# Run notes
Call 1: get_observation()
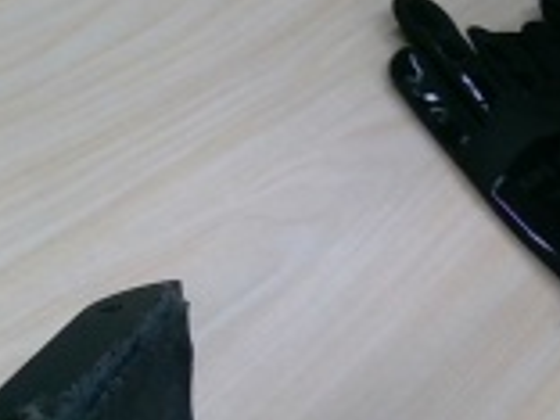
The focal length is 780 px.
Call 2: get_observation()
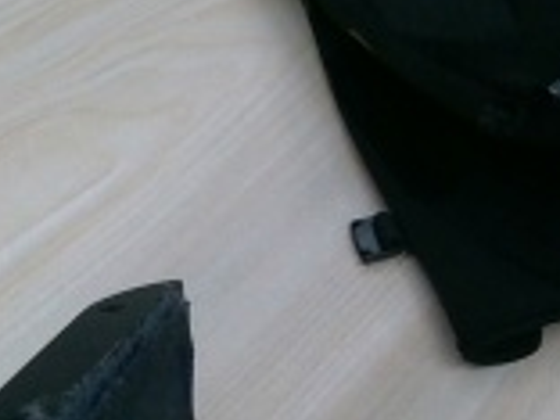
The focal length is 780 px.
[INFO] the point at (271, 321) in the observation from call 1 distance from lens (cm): 26.9
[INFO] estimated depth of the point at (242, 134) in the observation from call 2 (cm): 24.7
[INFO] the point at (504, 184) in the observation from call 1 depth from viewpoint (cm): 30.4
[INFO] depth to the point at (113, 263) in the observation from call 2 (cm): 21.9
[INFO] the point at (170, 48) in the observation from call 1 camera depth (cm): 34.5
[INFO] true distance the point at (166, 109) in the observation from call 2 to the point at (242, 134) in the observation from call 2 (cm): 2.4
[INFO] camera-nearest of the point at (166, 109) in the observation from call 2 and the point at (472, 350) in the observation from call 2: point at (472, 350) in the observation from call 2
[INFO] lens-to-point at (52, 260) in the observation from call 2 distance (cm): 21.8
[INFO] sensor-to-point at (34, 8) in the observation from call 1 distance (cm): 35.1
